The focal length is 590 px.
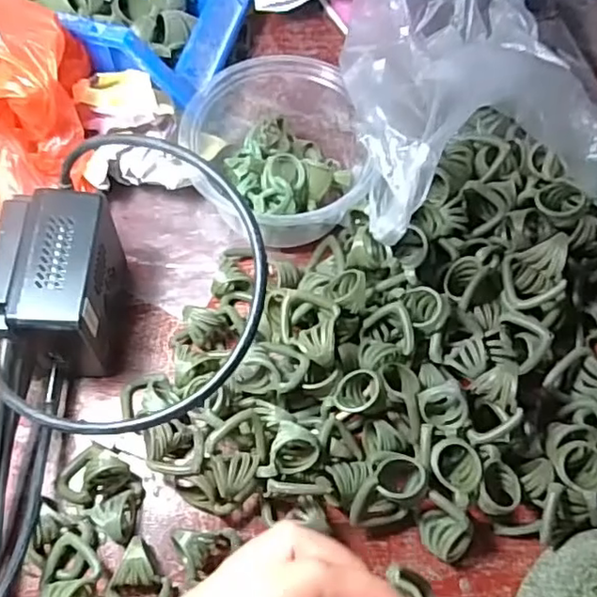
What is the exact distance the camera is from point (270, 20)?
1.533 feet

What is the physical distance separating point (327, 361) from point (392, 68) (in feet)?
0.576

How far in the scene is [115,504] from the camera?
28.2 cm

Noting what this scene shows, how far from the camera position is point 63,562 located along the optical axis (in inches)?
11.24

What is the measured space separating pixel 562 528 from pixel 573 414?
61 millimetres

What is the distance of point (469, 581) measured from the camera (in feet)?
0.956

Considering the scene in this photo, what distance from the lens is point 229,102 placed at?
1.204ft

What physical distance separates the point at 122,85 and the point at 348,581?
0.305 meters

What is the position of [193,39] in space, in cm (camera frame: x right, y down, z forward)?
(-7.0, -16.6, 39.5)

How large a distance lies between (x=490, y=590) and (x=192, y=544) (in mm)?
149

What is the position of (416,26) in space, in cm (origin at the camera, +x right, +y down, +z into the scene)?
(7.1, -16.4, 37.9)

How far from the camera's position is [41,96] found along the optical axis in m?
0.294

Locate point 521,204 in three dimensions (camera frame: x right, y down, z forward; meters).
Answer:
(0.126, -0.052, 0.351)

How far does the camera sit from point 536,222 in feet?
1.142

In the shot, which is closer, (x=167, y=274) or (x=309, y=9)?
(x=167, y=274)

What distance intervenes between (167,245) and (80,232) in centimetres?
8.9

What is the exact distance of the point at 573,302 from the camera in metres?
0.338

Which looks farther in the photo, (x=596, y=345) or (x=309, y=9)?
(x=309, y=9)

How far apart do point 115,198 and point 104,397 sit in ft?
0.444

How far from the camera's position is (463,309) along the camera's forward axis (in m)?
0.328
